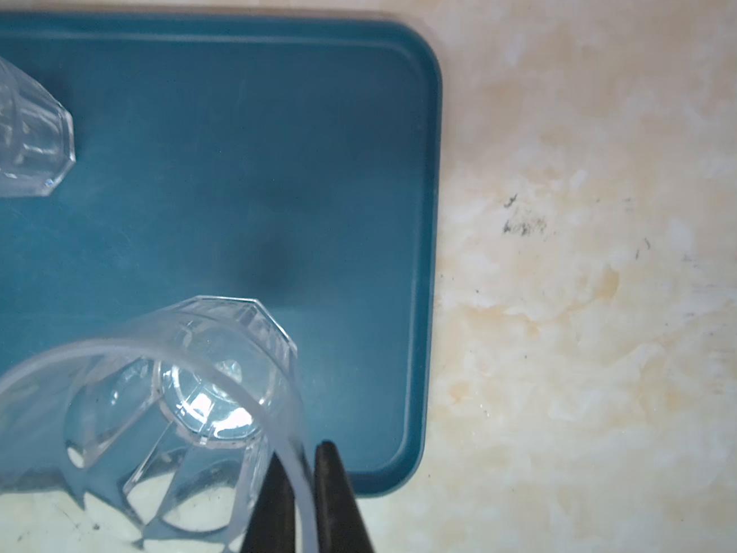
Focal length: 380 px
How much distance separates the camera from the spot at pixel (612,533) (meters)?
0.296 m
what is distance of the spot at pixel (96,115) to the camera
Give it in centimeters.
20.3 cm
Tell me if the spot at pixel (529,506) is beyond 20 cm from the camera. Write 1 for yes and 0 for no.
1
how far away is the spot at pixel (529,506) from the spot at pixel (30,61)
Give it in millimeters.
417 mm
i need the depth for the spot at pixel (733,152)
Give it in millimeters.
272 mm
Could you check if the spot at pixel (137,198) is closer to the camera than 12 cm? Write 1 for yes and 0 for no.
0
